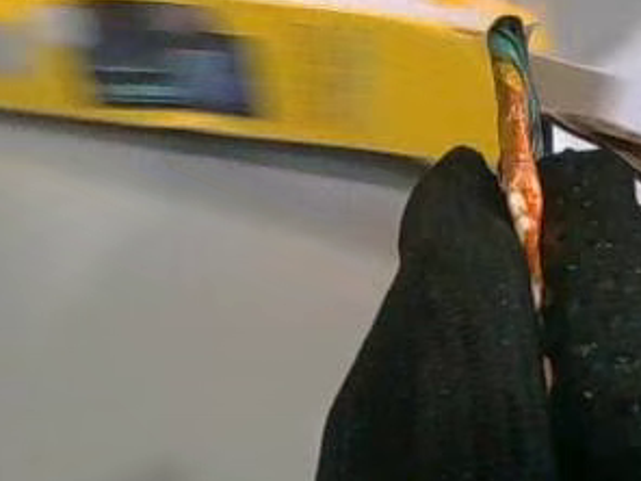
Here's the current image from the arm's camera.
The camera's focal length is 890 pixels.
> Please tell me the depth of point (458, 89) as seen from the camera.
19.4 cm
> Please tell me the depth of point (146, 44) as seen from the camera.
20.6 cm
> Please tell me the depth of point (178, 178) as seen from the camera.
21.7 cm
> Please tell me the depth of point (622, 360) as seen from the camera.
6.3 cm
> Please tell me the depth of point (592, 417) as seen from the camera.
6.1 cm
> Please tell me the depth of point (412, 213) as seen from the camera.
8.8 cm
